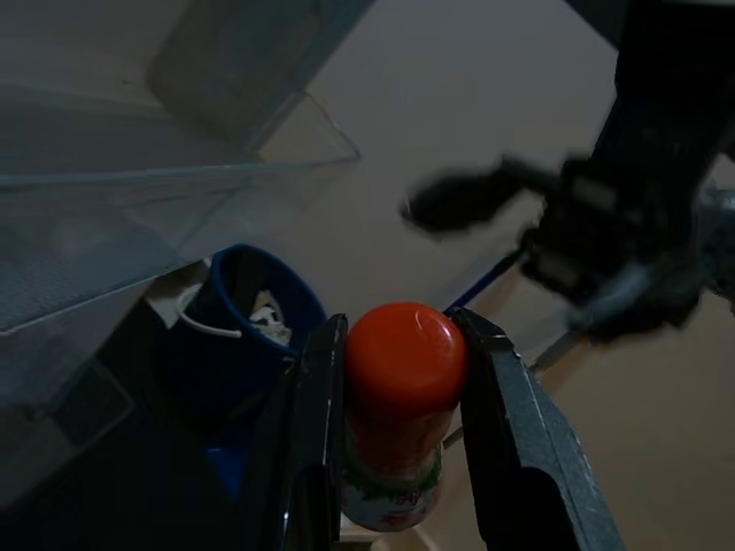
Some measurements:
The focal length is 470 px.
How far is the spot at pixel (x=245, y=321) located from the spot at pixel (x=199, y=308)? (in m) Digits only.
0.099
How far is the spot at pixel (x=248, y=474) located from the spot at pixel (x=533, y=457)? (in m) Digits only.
0.040
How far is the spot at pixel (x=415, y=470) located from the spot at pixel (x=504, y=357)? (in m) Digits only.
0.041
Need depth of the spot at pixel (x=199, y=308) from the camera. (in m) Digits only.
0.846
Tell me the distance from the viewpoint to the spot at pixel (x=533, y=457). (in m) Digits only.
0.065
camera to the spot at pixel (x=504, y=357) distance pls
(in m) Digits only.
0.084
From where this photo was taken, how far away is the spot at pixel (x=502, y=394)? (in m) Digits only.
0.075
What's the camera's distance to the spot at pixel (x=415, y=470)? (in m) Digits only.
0.107
